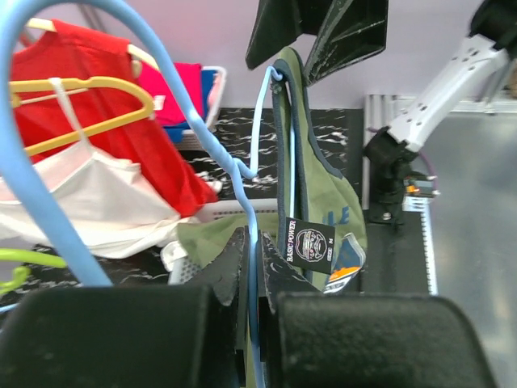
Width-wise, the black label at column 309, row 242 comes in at 0.039 meters.
